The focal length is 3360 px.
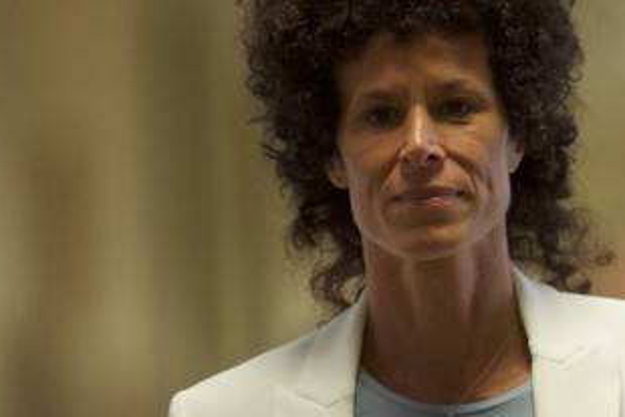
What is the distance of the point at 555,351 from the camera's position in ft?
13.3

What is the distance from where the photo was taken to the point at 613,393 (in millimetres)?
3970

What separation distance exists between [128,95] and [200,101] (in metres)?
0.12

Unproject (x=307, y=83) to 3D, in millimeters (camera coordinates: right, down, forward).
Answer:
(-6, -155, 4166)

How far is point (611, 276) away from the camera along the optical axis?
18.0 ft

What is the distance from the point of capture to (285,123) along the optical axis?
4.25 m

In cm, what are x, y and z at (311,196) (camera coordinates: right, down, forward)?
(0, -2, 444)

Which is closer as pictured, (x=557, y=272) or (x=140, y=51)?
(x=557, y=272)

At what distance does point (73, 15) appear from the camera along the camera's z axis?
570 centimetres

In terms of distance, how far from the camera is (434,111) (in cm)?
398

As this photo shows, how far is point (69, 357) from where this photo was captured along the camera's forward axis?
568 centimetres

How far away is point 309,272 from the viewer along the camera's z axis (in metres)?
5.71

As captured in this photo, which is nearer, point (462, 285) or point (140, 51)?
point (462, 285)

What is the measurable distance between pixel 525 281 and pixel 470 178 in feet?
1.12

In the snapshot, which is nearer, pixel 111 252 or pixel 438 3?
pixel 438 3

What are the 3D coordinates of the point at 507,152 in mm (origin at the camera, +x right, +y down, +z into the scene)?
(239, -69, 4135)

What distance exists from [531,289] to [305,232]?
40 cm

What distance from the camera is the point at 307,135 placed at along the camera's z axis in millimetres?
4220

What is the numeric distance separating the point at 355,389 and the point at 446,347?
0.13m

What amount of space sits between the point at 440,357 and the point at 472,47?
0.40 meters

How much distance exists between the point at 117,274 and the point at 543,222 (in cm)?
135
